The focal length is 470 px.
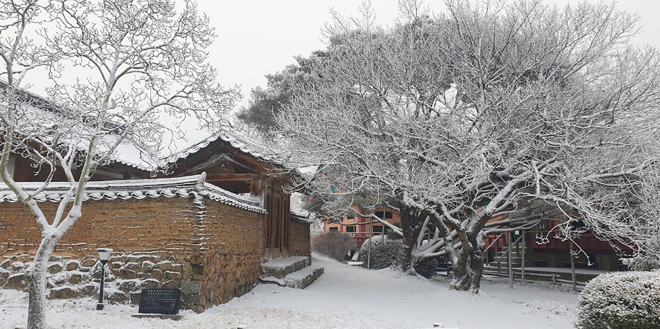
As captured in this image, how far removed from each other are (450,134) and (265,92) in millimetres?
9896

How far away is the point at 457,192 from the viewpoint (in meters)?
11.6

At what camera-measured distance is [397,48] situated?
44.4ft

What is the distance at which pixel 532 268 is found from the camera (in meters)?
19.9

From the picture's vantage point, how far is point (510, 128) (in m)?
12.0

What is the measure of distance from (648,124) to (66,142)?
1342 centimetres

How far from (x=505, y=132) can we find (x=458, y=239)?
732 centimetres

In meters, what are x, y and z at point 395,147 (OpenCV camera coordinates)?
(1.76, -0.45, 12.62)

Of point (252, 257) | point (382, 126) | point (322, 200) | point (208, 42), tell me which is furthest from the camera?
point (322, 200)

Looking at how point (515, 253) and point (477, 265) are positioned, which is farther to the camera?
point (515, 253)

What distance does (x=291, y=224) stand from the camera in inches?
687

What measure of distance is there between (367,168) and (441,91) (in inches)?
139

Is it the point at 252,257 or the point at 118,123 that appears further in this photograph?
the point at 252,257

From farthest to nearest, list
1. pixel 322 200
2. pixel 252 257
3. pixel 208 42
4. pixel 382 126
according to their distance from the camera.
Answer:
pixel 322 200
pixel 382 126
pixel 252 257
pixel 208 42

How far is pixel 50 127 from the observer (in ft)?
26.1

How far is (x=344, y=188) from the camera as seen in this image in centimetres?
1454

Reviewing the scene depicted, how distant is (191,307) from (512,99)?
29.0 ft

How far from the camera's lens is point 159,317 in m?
7.54

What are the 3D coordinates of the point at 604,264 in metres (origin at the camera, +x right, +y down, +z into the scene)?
(11.38, 4.12, 19.38)

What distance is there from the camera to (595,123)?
1232 centimetres

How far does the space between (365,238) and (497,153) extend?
60.3ft

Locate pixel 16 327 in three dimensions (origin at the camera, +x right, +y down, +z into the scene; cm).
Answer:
(-434, 225, 647)

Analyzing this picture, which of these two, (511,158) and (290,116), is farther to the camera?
(290,116)
